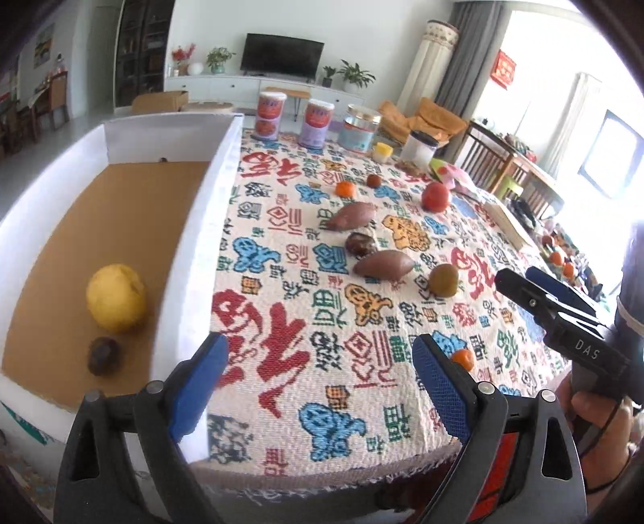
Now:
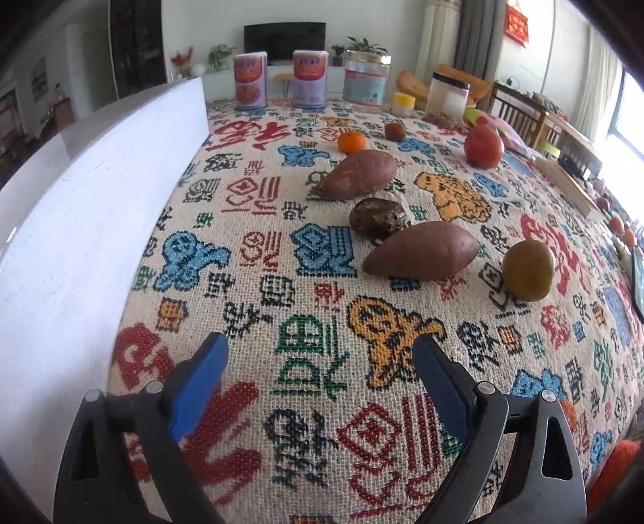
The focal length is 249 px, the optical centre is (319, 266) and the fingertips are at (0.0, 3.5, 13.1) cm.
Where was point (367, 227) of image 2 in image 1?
[356, 249]
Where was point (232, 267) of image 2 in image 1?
[283, 263]
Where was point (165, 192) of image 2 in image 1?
[225, 207]
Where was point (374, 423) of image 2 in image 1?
[359, 340]
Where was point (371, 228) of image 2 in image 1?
[358, 250]
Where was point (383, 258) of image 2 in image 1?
[363, 267]
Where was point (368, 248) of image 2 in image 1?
[354, 260]
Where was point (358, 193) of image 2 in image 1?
[349, 228]
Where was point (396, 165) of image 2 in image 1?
[372, 210]
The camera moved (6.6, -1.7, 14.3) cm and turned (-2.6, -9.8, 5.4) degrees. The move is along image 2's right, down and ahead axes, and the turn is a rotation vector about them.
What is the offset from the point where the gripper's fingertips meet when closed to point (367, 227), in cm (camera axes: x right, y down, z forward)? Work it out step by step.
Match in image 1: (356, 249)
Lens distortion: small
Without the rotation = (356, 249) rotated by (2.6, 9.8, -5.4) degrees = (399, 231)
Disparity in x = 399 - 367 = 32 px
Pixels from centre = 399 - 319 = 80 px
Depth = (focal length * move right - pixels from centre * move ahead) / disparity = (249 * 6.6 - 80 * 14.3) / 32 = (1643.4 - 1144) / 32 = 499.4 / 32 = 15.6 cm
Right of the camera = (x - centre x) * depth / focal length = (367 - 319) * 15.6 / 249 = 3.0 cm
Down from the camera = (y - centre y) * depth / focal length = (227 - 266) * 15.6 / 249 = -2.4 cm
From the fingertips = (right, down, depth) - fingertips = (3.0, -2.4, 15.6) - (0.0, 3.5, 13.1) = (3.0, -5.9, 2.5) cm
Between the fingers? no
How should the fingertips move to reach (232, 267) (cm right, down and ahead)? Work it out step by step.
Match in image 1: (283, 263)
Lens distortion: small
Without the rotation = (283, 263) rotated by (2.6, 9.8, -5.4) degrees = (325, 253)
Disparity in x = 325 - 232 = 93 px
Pixels from centre = 325 - 319 = 6 px
Depth = (focal length * move right - pixels from centre * move ahead) / disparity = (249 * 6.6 - 6 * 14.3) / 93 = (1643.4 - 85.8) / 93 = 1557.6 / 93 = 16.7 cm
Right of the camera ~ -6.1 cm
Down from the camera ~ 0.1 cm
From the fingertips = (right, down, depth) - fingertips = (-6.1, 0.1, 16.7) - (0.0, 3.5, 13.1) = (-6.1, -3.4, 3.6) cm
Between the fingers? no
